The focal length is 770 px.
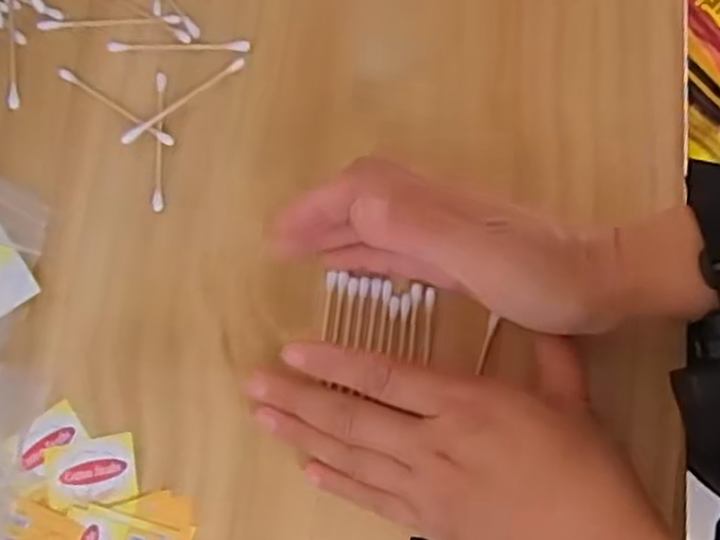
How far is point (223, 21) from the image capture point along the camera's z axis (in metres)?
0.397

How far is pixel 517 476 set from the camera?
0.927ft

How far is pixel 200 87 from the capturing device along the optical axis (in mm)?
389

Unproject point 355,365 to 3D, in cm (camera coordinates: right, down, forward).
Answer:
(-0.2, 4.0, 31.9)

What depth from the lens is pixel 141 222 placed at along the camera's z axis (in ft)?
1.224

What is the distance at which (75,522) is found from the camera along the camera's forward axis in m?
0.341

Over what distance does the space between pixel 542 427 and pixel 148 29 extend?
0.277 m

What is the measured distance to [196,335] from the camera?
362 millimetres

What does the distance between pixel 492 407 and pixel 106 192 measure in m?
0.211

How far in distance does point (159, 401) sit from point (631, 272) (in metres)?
0.214

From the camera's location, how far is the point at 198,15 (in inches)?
15.64

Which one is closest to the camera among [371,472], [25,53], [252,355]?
[371,472]

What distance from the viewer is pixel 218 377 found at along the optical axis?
35.7 cm

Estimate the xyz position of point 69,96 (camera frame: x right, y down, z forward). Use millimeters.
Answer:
(-145, -87, 390)

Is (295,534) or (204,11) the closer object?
(295,534)

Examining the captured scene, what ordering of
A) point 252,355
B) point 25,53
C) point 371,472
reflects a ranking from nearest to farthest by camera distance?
point 371,472, point 252,355, point 25,53

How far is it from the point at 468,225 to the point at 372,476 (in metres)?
0.115

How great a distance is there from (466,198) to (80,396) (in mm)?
198

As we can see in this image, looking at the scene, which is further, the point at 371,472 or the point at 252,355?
the point at 252,355

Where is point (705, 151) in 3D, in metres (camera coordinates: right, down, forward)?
(0.407, -0.140, 0.892)

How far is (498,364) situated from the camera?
1.048 feet

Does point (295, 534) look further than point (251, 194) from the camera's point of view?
No

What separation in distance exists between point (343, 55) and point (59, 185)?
6.00 inches
